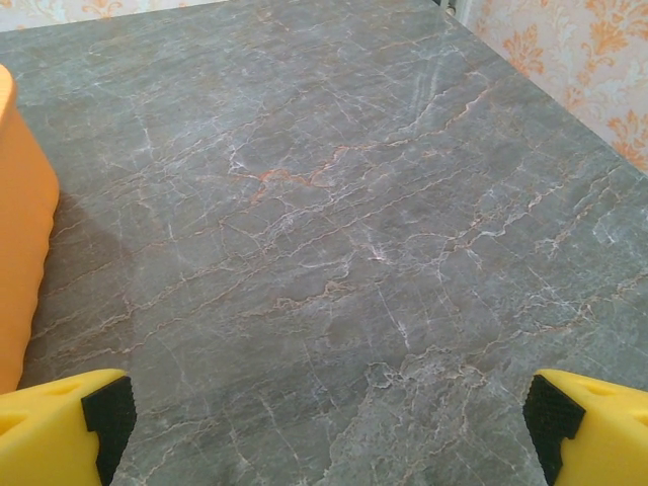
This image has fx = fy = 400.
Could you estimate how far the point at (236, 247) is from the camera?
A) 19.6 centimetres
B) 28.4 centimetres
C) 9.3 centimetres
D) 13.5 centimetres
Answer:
A
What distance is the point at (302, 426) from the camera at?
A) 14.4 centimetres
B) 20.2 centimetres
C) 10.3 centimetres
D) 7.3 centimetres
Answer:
A
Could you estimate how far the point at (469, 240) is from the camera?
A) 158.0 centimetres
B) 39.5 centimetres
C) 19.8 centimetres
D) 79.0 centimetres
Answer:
C
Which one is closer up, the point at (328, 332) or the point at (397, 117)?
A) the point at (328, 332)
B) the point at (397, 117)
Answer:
A
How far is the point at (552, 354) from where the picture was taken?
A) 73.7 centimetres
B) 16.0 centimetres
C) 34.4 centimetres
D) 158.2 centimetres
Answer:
B
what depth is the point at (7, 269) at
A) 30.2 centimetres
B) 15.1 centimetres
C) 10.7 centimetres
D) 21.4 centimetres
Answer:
B
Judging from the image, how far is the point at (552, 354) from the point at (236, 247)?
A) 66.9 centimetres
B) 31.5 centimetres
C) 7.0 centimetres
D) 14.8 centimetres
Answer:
D
